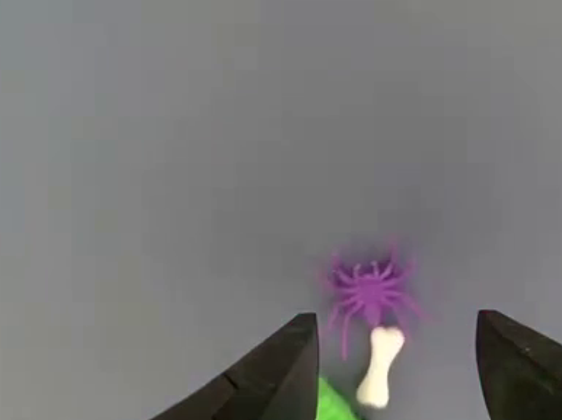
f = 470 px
Image-space vertical direction needed to move the cream bone onto the purple spider: up or down? up
Tell me: right or left, which way does the purple spider have to move to be centred across the width of the photo? left
Holding the camera still, in which sideways direction must the cream bone be moved to be centred in the image? left
